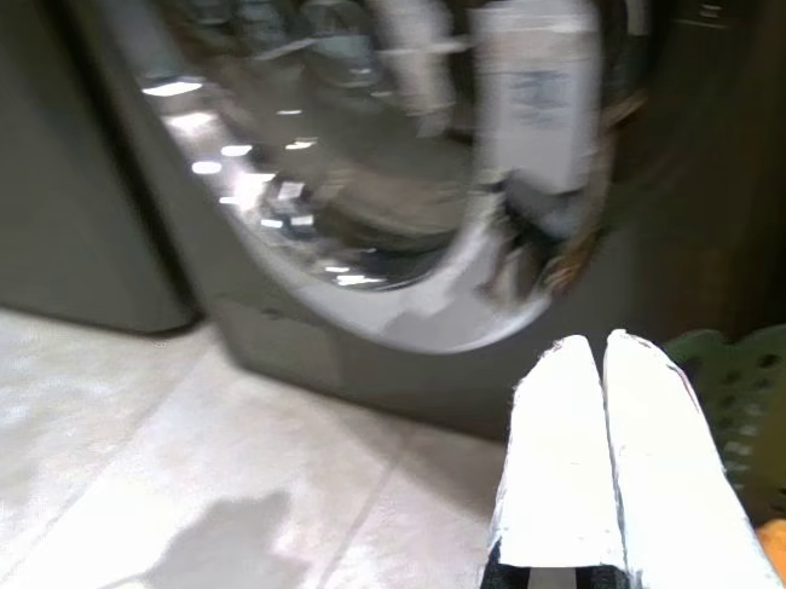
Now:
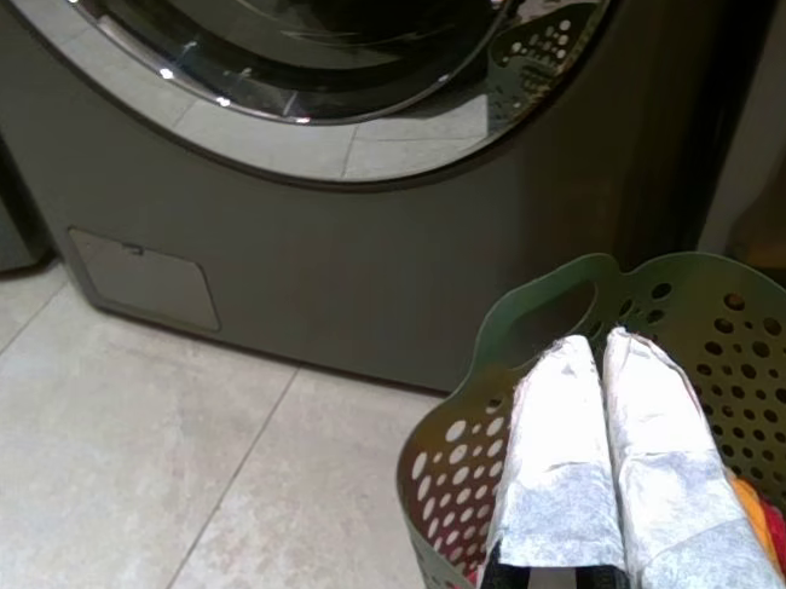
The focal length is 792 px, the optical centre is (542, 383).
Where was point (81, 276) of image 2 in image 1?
[227, 336]
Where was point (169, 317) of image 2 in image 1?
[302, 375]
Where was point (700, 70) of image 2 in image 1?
out of view
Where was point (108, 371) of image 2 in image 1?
[246, 425]
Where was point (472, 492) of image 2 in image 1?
hidden
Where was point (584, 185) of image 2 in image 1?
[692, 258]
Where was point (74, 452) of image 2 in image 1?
[215, 500]
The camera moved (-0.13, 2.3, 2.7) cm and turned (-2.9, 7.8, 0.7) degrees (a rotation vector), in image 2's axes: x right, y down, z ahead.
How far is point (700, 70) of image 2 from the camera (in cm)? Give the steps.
In image 1: out of view, so can't triangulate
Depth by eye ≈ 61.7 cm
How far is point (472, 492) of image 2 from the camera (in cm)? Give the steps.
In image 1: hidden, so can't triangulate
Depth by eye ≈ 65.3 cm
